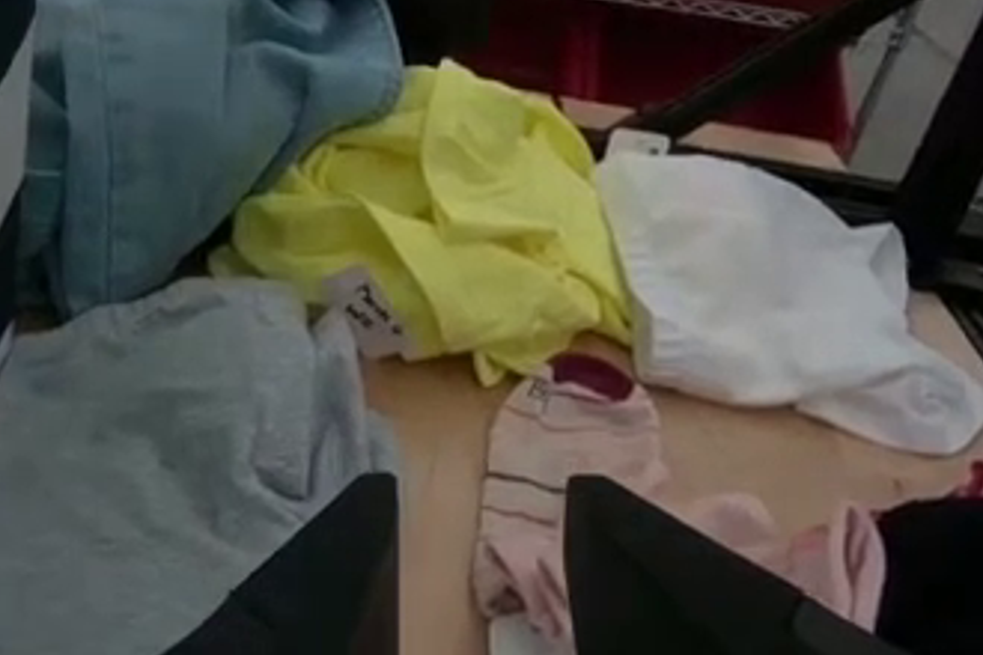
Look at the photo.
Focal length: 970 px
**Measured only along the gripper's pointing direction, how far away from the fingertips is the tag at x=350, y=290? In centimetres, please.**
33.6

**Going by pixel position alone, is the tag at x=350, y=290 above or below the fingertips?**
above

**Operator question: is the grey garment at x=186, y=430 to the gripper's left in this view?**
yes

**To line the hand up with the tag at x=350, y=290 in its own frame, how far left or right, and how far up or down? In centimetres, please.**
left: 3.5, then down: 7.0

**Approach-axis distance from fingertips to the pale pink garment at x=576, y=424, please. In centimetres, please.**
30.4

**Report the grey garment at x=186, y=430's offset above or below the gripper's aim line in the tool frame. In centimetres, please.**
down: 10.3

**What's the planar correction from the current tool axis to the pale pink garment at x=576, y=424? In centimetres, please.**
right: 6.8, then down: 12.3

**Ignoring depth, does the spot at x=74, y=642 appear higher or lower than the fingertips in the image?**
lower

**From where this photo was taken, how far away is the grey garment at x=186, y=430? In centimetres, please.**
38.3

